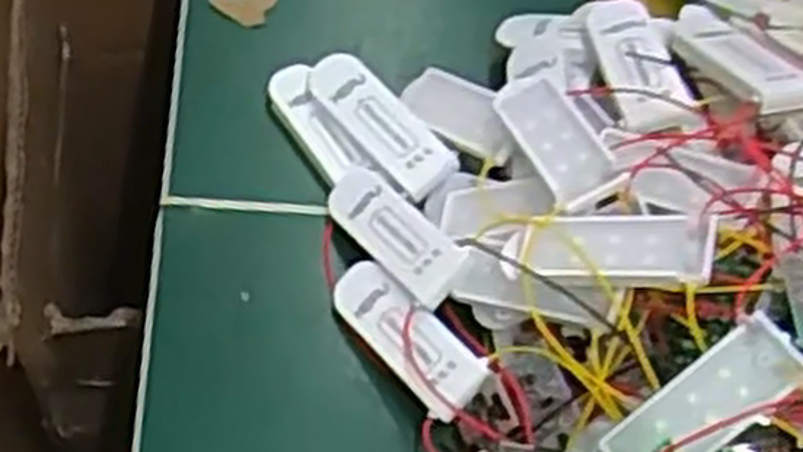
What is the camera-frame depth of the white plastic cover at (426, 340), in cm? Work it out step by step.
Opposite edges: (339, 278), (472, 399)
True size across the view ≈ 5.3 cm
Size in pixels = √((472 - 339)² + (399 - 278)²) = 180 px
Focal length ≈ 1170 px
Depth = focal length · true size / size in pixels = 1170 · 5.3 / 180 = 34.5 cm
